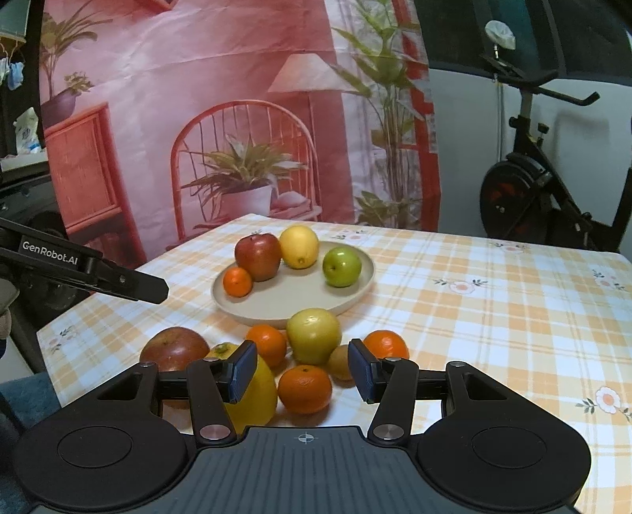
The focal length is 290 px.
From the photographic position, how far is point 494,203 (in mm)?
1186

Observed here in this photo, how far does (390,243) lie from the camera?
0.457 m

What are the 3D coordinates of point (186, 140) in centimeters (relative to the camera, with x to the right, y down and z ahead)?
(-29.7, -34.8, 65.7)

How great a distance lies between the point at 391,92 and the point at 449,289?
2.603 ft

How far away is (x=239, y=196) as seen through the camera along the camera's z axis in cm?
76.7

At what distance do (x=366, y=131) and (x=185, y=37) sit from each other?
1.993 ft

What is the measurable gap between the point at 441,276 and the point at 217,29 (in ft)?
2.613

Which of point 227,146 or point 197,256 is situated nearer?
point 197,256

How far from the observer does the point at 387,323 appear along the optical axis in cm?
27.9

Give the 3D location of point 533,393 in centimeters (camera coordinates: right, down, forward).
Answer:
(17.6, 8.9, 16.0)

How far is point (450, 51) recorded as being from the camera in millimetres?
1147

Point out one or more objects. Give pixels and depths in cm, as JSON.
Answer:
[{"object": "big printed backdrop", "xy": [221, 119], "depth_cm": 66.7}, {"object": "lamp", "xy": [303, 75], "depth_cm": 69.0}, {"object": "potted plant", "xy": [240, 185], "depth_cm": 75.9}, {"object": "red chair", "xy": [245, 166], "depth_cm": 74.2}, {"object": "plate", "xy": [357, 295], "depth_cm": 28.4}, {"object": "tablecloth", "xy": [494, 316], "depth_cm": 25.1}]

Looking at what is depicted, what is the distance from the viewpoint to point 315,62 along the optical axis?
0.683 meters

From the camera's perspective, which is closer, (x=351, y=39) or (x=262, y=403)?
(x=262, y=403)

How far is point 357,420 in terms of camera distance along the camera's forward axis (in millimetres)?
185

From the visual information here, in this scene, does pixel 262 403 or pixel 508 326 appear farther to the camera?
pixel 508 326

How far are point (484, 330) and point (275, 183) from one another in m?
0.681

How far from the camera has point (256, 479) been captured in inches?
1.73
